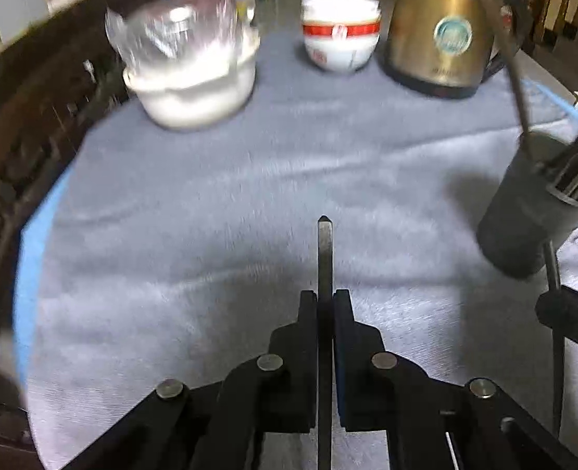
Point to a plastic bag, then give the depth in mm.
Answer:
(179, 38), 279 mm

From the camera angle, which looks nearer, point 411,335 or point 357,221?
point 411,335

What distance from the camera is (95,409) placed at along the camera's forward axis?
0.191m

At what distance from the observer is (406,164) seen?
313 mm

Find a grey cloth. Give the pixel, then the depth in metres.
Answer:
(267, 199), 0.300 metres

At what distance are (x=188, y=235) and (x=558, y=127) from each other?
0.536 meters

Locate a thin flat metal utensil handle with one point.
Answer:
(324, 248)

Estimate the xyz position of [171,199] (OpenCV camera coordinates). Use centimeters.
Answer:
(-12.1, -3.5, 31.2)

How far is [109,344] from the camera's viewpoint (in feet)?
0.735

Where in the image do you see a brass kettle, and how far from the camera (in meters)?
(444,32), 0.312 meters

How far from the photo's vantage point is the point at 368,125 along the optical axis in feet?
1.174

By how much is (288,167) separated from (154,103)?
18.7cm

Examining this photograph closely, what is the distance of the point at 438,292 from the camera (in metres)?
0.227

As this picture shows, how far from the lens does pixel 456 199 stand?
280 millimetres

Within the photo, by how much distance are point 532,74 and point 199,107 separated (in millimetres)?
2604

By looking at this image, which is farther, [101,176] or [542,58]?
[542,58]

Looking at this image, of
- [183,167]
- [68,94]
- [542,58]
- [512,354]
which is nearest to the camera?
[512,354]

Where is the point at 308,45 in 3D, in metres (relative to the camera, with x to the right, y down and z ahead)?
(0.023, -0.276, 0.407)

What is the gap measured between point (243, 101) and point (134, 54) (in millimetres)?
158

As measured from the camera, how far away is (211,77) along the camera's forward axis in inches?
12.09

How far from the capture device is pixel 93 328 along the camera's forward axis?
23.2cm
